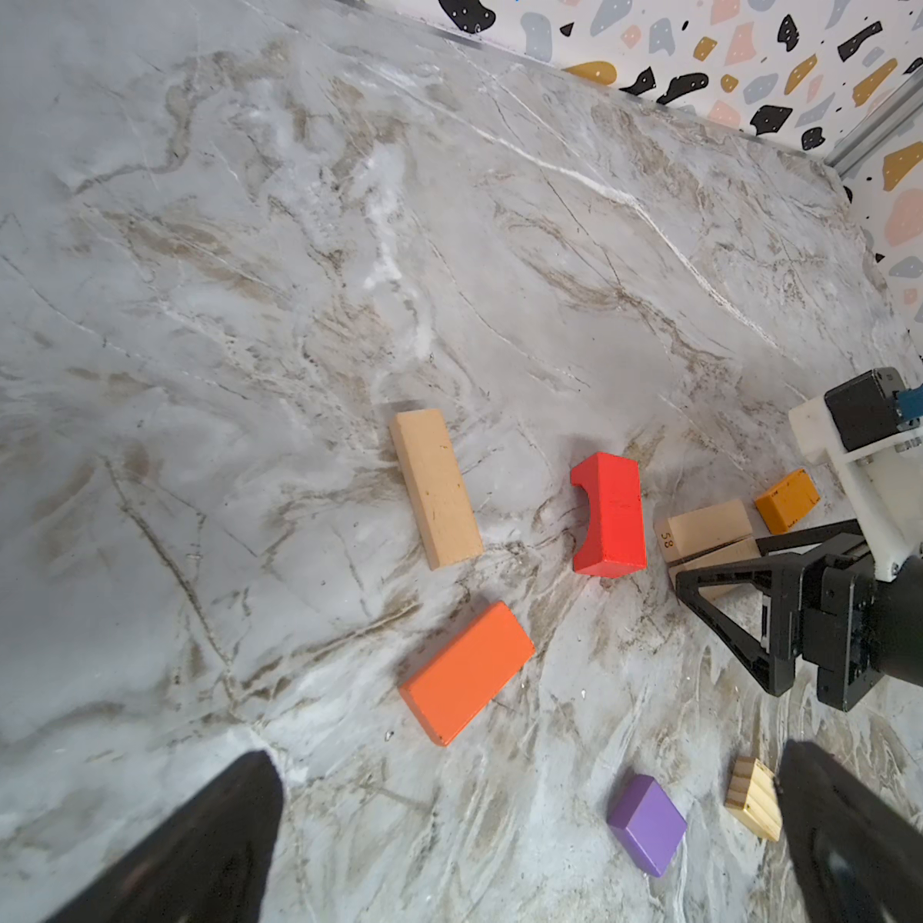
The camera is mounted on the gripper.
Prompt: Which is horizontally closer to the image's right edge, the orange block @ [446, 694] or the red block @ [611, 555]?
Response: The red block

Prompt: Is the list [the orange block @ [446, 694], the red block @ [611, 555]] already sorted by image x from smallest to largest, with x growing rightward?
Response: Yes

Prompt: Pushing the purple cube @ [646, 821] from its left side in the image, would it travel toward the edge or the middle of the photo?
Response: The edge

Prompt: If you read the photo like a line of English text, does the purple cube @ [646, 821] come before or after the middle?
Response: After

